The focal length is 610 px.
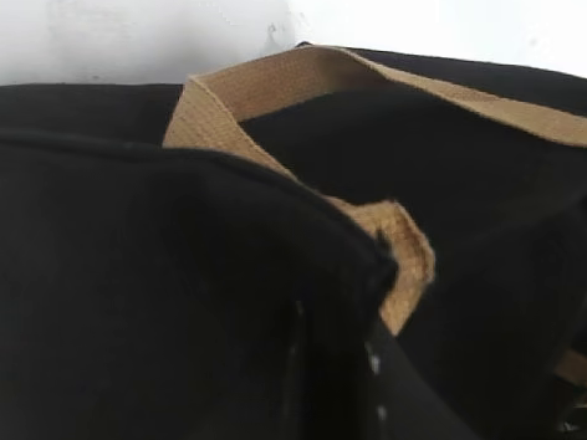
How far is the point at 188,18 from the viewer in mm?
304

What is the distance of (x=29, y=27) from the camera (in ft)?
0.870

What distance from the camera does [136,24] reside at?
290 mm

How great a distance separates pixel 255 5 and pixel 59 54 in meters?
0.106

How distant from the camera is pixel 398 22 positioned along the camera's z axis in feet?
1.256

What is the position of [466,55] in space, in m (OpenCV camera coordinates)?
(0.123, -0.117, 0.423)

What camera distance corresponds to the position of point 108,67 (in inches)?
11.27

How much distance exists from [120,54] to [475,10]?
0.260 meters

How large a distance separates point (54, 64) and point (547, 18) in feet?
1.242

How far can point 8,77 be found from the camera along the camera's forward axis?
26.4 cm

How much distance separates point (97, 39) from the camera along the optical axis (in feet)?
0.924

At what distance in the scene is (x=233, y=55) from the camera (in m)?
0.321

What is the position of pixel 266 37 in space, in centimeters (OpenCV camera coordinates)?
(-1.5, -10.0, 33.1)

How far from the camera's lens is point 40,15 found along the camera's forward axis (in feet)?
0.876

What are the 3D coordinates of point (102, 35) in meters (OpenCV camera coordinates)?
(-0.088, -0.085, 0.282)
